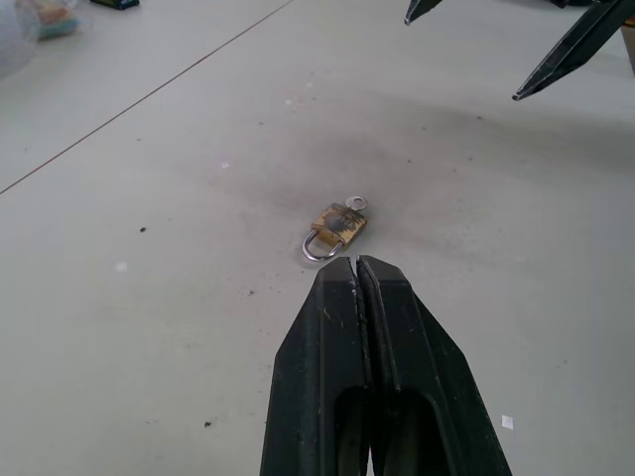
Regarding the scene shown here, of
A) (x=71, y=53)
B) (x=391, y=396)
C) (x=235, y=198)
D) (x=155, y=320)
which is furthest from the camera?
(x=71, y=53)

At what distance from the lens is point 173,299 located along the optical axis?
18.7 centimetres

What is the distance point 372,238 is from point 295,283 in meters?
0.053

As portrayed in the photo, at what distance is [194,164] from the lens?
0.254m

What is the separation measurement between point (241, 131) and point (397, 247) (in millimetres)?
143

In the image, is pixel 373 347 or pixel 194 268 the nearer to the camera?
pixel 373 347

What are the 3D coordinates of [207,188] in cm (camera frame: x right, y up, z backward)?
(-6.7, 3.1, -23.9)

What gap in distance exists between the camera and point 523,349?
0.182 meters

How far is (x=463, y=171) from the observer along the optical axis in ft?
0.882

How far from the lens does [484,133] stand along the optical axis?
30.1 cm

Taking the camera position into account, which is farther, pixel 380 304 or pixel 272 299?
pixel 272 299

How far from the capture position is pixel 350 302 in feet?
0.240

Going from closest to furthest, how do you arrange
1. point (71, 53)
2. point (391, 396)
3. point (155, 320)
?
point (391, 396) → point (155, 320) → point (71, 53)

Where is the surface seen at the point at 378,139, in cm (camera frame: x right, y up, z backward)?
(4.4, 7.3, -28.7)

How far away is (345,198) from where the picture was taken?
24.2 centimetres

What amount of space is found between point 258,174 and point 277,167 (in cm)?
1.4

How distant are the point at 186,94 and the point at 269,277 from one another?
19.1 centimetres

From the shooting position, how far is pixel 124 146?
0.262 metres

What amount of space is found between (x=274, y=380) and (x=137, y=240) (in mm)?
173

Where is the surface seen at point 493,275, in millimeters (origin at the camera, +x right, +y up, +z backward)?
(95, -19, -211)

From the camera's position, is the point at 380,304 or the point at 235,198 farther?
the point at 235,198

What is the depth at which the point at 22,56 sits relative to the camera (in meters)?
0.310

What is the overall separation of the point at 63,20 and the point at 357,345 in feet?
1.412
